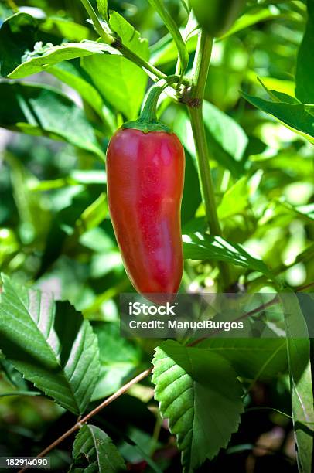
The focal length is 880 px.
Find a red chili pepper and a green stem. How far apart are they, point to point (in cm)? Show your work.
Red chili pepper: pixel (147, 203), depth ≈ 31.6 cm
Green stem: pixel (201, 137), depth ≈ 33.9 cm
Offset in the image plane ≈ 3.3 cm
Depth offset = 33.9 - 31.6 = 2.3 cm
Distance = √(offset in the image plane² + depth offset²) = √(3.3² + 2.3²) = 4.0 cm
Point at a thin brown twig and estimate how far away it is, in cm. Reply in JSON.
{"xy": [92, 414], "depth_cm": 36.1}
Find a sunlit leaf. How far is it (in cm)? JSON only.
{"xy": [121, 70], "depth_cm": 39.7}
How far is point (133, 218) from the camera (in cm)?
31.7
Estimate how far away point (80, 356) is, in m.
0.38
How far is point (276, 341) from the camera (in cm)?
38.1
